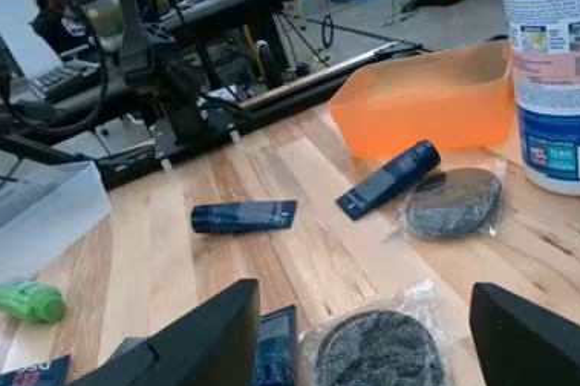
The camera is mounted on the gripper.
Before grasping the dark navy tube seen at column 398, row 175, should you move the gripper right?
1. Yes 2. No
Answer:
1. Yes
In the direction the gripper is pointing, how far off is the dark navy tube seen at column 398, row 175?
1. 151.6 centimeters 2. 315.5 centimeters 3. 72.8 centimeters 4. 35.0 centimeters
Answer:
4. 35.0 centimeters
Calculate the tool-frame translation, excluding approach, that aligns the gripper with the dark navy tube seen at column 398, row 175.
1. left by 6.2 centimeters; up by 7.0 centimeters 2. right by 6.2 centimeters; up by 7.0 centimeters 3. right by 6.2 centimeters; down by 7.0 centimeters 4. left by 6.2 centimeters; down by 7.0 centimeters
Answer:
3. right by 6.2 centimeters; down by 7.0 centimeters
